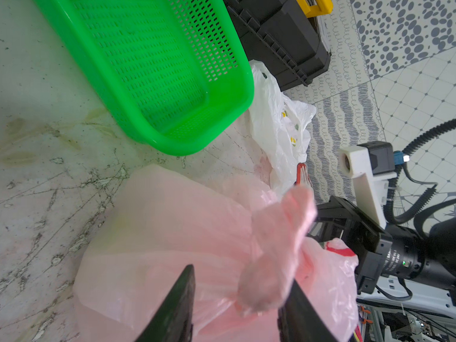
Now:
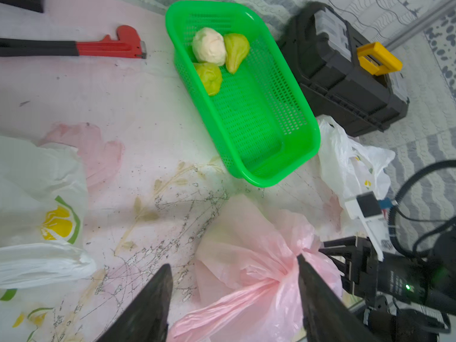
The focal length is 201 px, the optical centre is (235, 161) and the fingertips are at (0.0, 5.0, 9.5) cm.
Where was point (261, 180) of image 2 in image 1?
[181, 145]
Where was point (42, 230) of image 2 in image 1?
out of view
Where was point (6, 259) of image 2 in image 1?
out of view
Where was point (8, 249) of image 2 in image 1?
out of view
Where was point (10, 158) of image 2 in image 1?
out of view
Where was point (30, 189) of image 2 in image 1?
out of view
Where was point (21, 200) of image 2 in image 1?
out of view
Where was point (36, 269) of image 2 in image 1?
out of view
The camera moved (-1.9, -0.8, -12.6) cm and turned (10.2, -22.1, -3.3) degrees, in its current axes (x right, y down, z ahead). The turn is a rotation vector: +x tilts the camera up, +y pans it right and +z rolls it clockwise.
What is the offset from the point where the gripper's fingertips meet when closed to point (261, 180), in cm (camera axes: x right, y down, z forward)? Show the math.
In image 1: (181, 145)
Lens distortion: small
With the camera's turn undone = (181, 145) rotated by (-10.2, 22.1, 3.3) degrees = (260, 180)
Shift in x = 260 - 261 = -1 px, too small to triangulate
Estimated depth ≈ 36.0 cm
Right of the camera = (x - centre x) · depth / focal length = (261 - 235) · 36.0 / 201 = 4.7 cm
Down from the camera = (y - centre y) · depth / focal length = (180 - 161) · 36.0 / 201 = 3.4 cm
From the fingertips = (right, down, depth) - fingertips = (4.7, 3.4, 36.0) - (0.0, 5.0, 9.5) = (4.7, -1.6, 26.5) cm
Would closing now pinch that exact spot? no
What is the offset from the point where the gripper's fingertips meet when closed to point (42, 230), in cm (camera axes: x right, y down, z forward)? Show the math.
In image 1: out of view, so can't triangulate
Estimated depth ≈ 21.8 cm
Right of the camera ≈ -21.1 cm
Down from the camera ≈ 7.1 cm
From the fingertips = (right, down, depth) - fingertips = (-21.1, 7.1, 21.8) - (0.0, 5.0, 9.5) = (-21.1, 2.1, 12.3) cm
Would closing now pinch that exact spot? no
